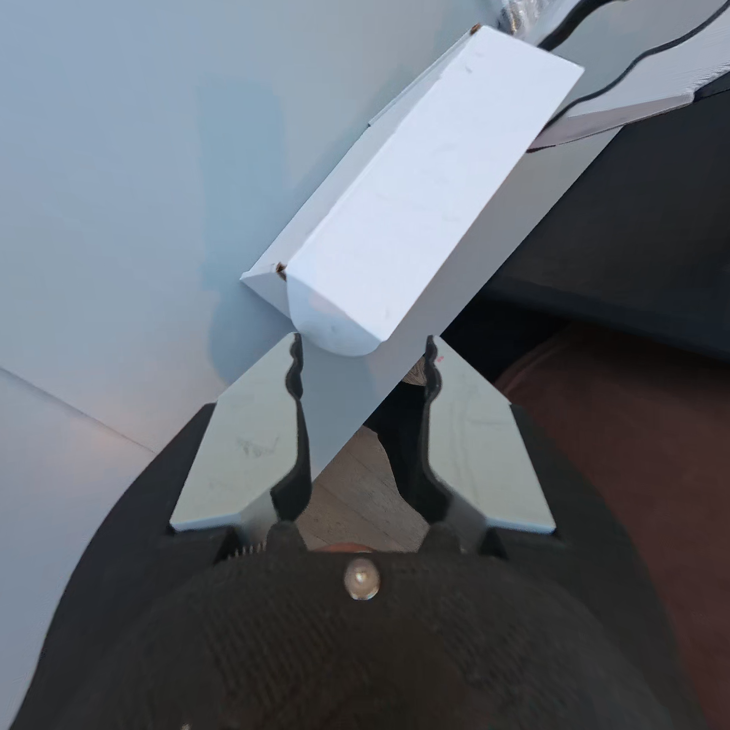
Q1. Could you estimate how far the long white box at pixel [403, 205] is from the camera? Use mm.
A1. 126 mm or so.

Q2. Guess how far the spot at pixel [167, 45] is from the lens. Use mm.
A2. Depth: 169 mm.

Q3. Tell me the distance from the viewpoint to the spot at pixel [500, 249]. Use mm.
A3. About 329 mm from the camera.

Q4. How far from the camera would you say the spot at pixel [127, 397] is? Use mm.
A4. 197 mm.

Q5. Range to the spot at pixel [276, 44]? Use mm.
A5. Its depth is about 193 mm.

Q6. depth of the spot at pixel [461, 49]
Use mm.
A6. Roughly 137 mm from the viewpoint.

